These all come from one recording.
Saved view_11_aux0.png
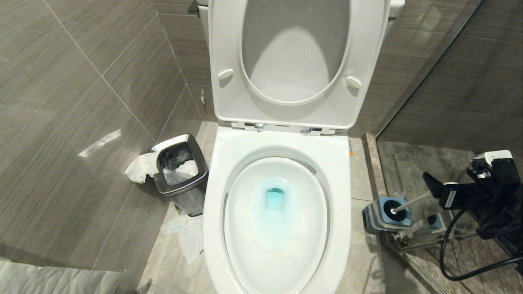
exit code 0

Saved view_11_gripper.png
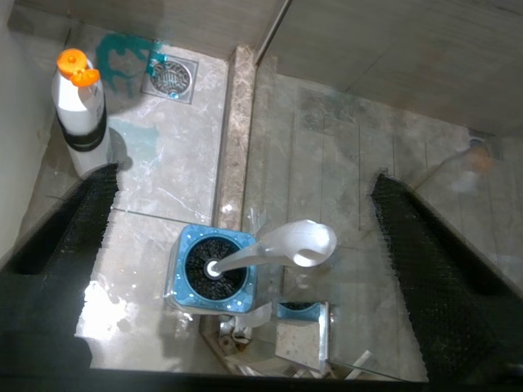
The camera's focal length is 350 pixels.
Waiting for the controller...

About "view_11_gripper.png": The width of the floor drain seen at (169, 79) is 9.4cm.
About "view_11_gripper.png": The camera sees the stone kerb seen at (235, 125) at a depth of 65.2cm.
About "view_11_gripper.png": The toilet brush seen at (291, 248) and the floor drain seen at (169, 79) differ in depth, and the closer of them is the toilet brush.
